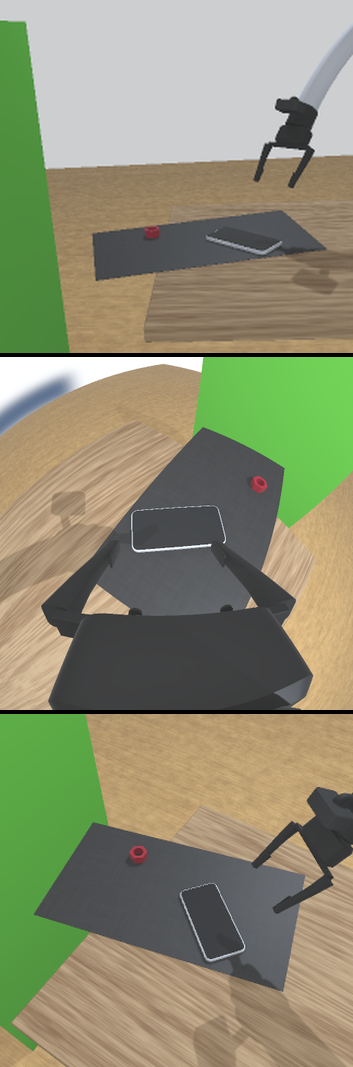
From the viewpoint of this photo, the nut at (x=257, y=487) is thirty-four centimetres away.
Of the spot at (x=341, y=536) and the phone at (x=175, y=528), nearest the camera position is the phone at (x=175, y=528).
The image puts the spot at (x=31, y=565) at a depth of twenty-four centimetres.
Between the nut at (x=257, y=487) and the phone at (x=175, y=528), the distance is twenty centimetres.
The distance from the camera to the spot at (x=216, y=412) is fifty-seven centimetres.
